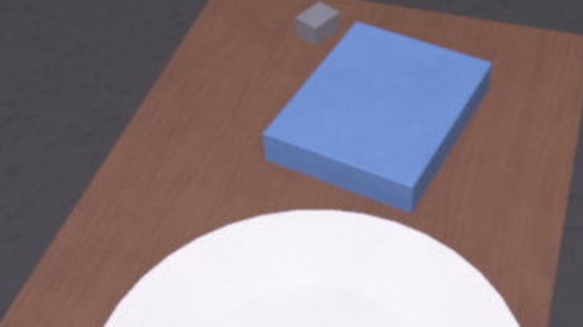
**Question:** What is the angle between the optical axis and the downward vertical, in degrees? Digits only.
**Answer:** 45

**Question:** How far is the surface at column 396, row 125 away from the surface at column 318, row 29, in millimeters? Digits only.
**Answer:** 139

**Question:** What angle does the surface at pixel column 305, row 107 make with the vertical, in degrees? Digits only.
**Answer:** 90

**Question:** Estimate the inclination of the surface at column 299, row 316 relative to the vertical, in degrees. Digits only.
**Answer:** 90

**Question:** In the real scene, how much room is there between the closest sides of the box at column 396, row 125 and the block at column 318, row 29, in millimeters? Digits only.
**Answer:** 27

